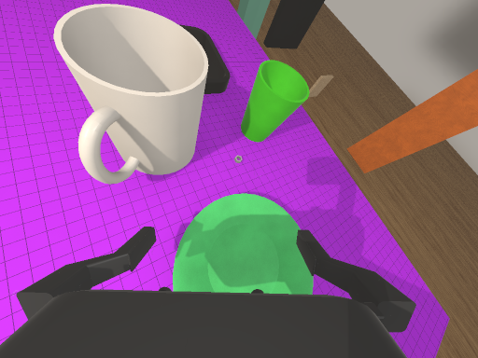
**Question:** Would the jaws have to travel up or down in the wrist-cam image to be aimed directly at the cup located at (271, 103)?
(a) down
(b) up
**Answer:** b

**Question:** What move in the plane at right angles to the fingers makes the tool tip face the plate located at (241, 250) head-on?
(a) 1.2 centimeters to the right, 5.5 centimeters up
(b) 1.2 centimeters to the right, 5.5 centimeters down
**Answer:** b

**Question:** What is the distance that the fingertips are from point (35, 193)?
(a) 18.0 centimeters
(b) 31.6 centimeters
**Answer:** a

**Question:** How far must the jaws travel forward to reach the level of point (50, 114)?
(a) 16.4 centimeters
(b) 32.0 centimeters
(c) 62.2 centimeters
(d) 8.4 centimeters
**Answer:** d

**Question:** Along the approach axis only, how far from the fingertips to the plate located at (241, 250)?
(a) 0.6 centimeters
(b) 2.5 centimeters
(c) 4.9 centimeters
(d) 1.2 centimeters
**Answer:** c

